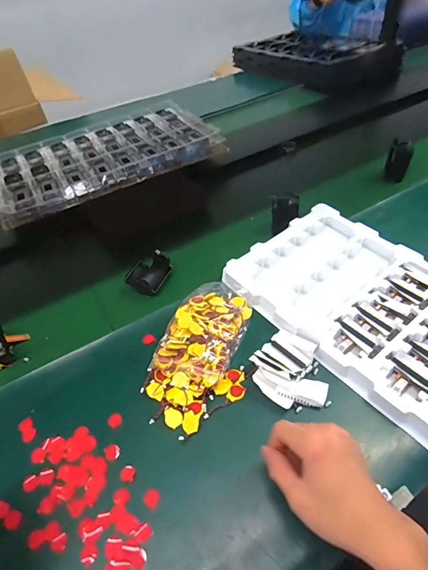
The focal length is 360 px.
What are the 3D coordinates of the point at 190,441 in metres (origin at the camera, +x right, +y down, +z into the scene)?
(-0.027, 0.178, 0.413)

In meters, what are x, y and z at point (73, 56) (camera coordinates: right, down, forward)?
(-0.826, -1.349, 2.142)

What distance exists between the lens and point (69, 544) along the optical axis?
1.161 feet

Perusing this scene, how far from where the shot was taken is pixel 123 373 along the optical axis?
18.53 inches

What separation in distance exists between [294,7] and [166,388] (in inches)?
67.35

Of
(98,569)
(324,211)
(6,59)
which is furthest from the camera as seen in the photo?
(6,59)

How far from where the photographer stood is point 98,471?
1.311ft

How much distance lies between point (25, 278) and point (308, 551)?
2.030ft

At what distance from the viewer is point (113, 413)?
17.35 inches

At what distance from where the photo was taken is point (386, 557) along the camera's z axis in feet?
0.901

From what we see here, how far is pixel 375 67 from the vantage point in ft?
3.839

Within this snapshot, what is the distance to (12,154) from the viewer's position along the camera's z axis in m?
0.879

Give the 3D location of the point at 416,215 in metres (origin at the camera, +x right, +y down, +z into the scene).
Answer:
(0.362, -0.125, 0.650)

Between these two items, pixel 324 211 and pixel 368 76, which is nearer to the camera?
pixel 324 211

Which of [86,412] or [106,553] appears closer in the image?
[106,553]

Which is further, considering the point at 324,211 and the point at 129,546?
the point at 324,211

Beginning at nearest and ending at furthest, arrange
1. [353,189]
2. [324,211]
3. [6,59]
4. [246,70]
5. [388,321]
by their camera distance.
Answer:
[388,321], [324,211], [353,189], [6,59], [246,70]

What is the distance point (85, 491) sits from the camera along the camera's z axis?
0.386m

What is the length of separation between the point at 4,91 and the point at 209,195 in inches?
32.24

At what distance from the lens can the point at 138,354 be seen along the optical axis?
0.492 meters

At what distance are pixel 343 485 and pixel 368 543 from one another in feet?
0.137

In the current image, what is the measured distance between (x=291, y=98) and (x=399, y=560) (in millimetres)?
1247

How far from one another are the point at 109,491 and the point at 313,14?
5.919 ft
